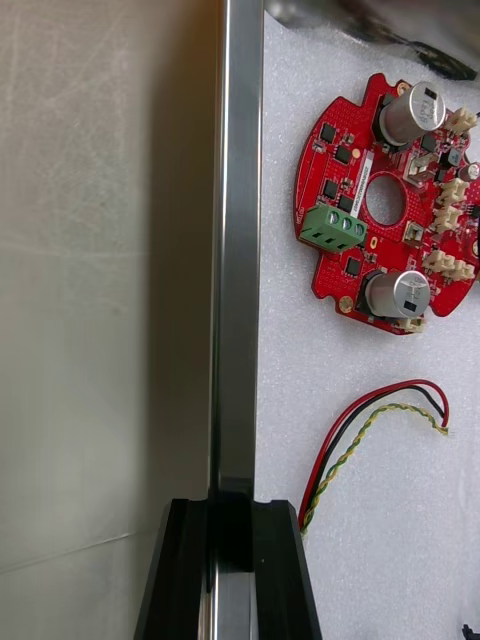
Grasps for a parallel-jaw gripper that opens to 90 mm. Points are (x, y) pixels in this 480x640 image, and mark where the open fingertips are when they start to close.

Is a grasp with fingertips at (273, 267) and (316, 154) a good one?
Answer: No

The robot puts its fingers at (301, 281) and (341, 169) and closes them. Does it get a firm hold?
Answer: Yes

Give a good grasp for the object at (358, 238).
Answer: [[320, 266], [341, 194]]

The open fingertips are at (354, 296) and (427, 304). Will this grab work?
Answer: Yes

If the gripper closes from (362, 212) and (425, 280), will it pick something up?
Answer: No

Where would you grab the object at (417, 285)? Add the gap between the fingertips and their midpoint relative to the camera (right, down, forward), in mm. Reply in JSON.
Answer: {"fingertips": [[392, 338], [394, 252]], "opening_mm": 44, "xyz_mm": [82, -12, 200]}

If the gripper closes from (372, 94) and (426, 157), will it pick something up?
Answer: Yes

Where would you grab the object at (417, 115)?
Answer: [[389, 73], [422, 160]]

